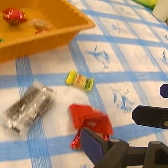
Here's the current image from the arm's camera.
<question>i need the depth for the spot at (162, 44)
Measure in cm. Number only.</question>
<answer>56.7</answer>
<question>Between the small yellow-green candy at (79, 80) and the spot at (120, 32), what's closest to the camera?</question>
<answer>small yellow-green candy at (79, 80)</answer>
<question>Give me the depth of the red sweet at (14, 15). Measure in cm. Number only.</question>
<answer>35.6</answer>
<question>What's the range from the camera to the tabletop at (152, 56) in cm? Number only.</question>
<answer>49.5</answer>
<question>At what distance from the camera does the spot at (10, 147) appear in cm? Number only.</question>
<answer>22.6</answer>
<question>depth check: the spot at (129, 46) beyond the spot at (24, 132)? (yes/no)</question>
<answer>Yes.</answer>
<question>is the camera less than 10cm away from the spot at (5, 149)
(yes/no)</question>
<answer>No.</answer>
